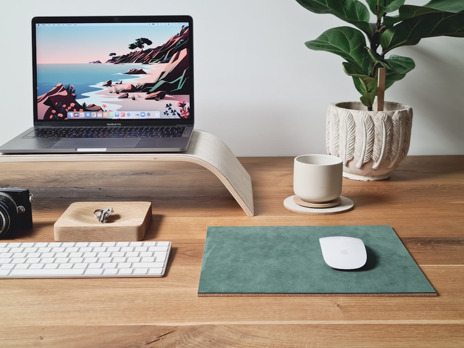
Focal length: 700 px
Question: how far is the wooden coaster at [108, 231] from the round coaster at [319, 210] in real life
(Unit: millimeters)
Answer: Somewhere around 328 millimeters.

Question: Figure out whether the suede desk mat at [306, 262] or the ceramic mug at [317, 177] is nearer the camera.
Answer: The suede desk mat is closer.

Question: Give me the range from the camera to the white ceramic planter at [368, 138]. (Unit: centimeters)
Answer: 118.9 centimeters from the camera.

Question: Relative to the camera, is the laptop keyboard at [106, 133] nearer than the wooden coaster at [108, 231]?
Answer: no

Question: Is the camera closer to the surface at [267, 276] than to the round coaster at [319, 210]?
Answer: yes

